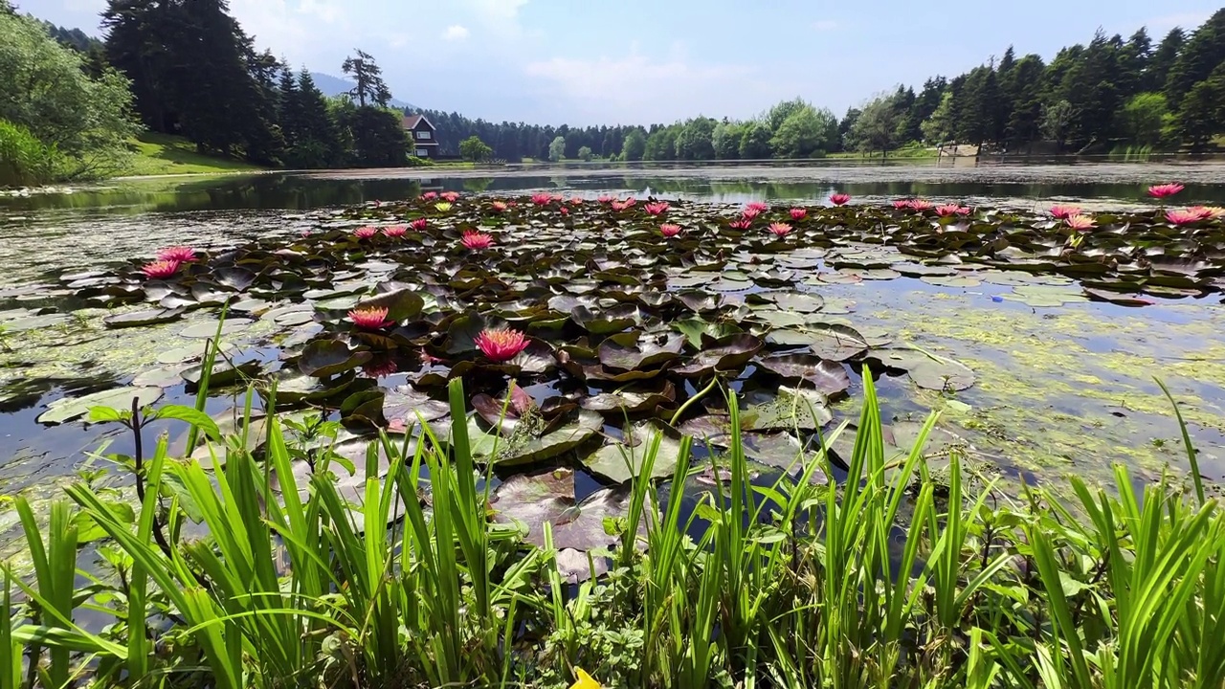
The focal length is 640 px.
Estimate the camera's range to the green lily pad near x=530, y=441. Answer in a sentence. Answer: From where the picture was taken, the green lily pad near x=530, y=441 is about 108.9 cm away.
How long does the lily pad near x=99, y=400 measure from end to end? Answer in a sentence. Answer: In the real world, the longest dimension of the lily pad near x=99, y=400 is about 23.2 cm.
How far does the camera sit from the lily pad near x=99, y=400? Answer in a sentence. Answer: Seen from the camera, the lily pad near x=99, y=400 lies at a depth of 113.6 cm.
